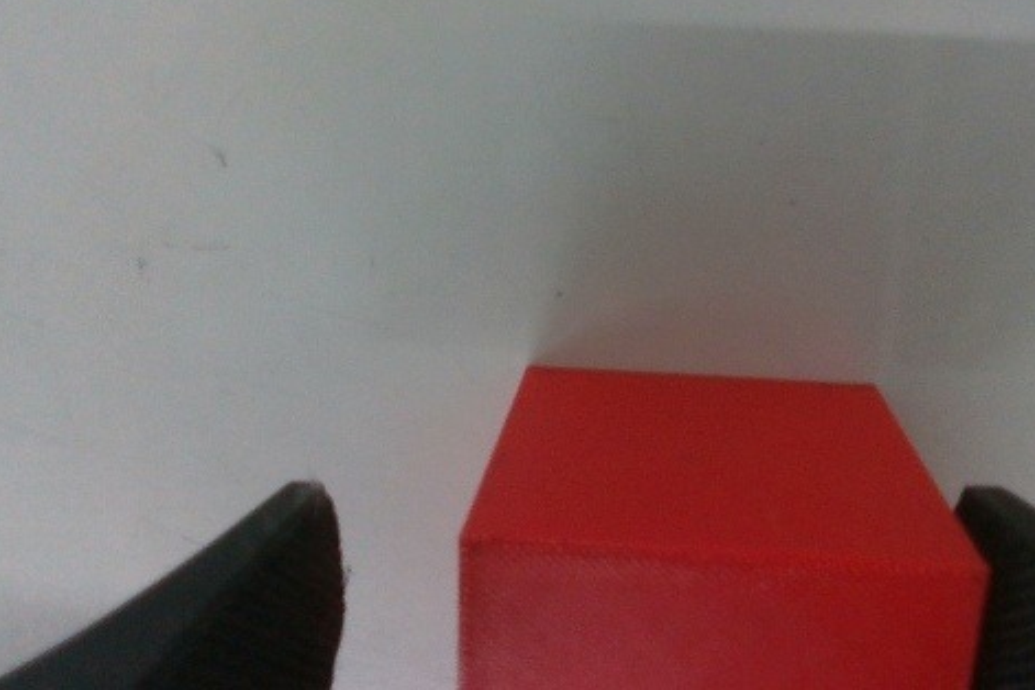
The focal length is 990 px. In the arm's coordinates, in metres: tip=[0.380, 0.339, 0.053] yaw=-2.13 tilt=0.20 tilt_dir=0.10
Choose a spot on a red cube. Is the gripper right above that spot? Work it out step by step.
Red cube: at (717, 526)
Where the gripper would land: (641, 558)
Offset right in the image: about 0.008 m
Offset up in the image: about 0.011 m
Image right, in the arm's axes = (cos(yaw), sin(yaw)) = (cos(-2.13), sin(-2.13)) = (-0.531, -0.848)
Image up, in the arm's axes = (-sin(yaw), cos(yaw)) = (0.848, -0.531)
Move = offset right * image right + offset up * image up = 0.008 * (-0.531, -0.848) + 0.011 * (0.848, -0.531) = (0.005, -0.013) m
Goal = tip + move = (0.380, 0.339) + (0.005, -0.013) = (0.385, 0.326) m
Length of the move = sqrt(0.005^2 + (-0.013)^2) = 0.014 m
Lined up (within 0.02 m)? 0.014 < 0.02, so yes
